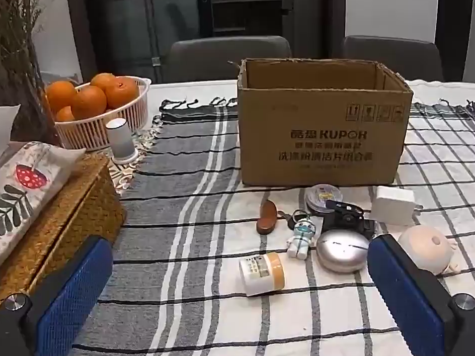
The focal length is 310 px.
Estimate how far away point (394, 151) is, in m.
0.391
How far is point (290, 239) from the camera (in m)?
0.347
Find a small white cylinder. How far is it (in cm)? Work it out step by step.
Pixel: (124, 151)
Endpoints: (114, 118), (127, 163)
Size in pixels = √((127 − 114)² + (163 − 118)²) = 47 px
Physical size ≈ 8.2 cm
Depth = focal length × physical size ÷ size in pixels = 310 × 8.2 ÷ 47 = 54.1 cm
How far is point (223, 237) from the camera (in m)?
0.371
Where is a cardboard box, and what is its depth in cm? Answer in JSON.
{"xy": [314, 121], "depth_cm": 38.0}
